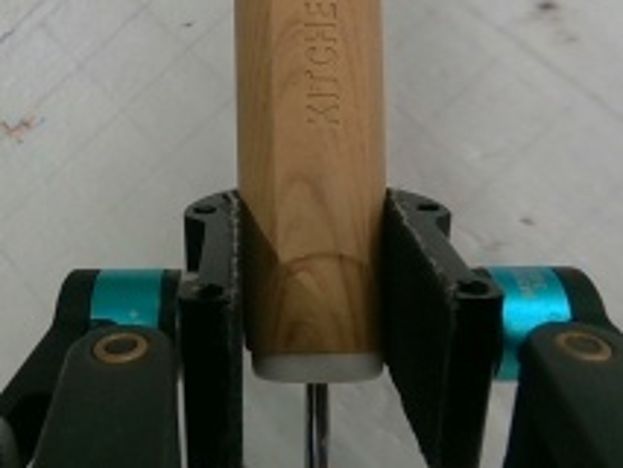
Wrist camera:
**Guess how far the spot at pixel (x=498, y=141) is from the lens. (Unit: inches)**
6 in

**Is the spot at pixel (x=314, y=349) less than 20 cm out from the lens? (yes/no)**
Yes

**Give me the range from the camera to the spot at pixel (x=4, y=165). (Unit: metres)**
0.16 m

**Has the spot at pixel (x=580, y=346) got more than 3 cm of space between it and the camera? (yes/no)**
Yes

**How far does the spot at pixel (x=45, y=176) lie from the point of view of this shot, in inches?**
6 in

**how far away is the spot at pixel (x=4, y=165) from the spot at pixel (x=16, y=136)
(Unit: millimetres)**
9 mm

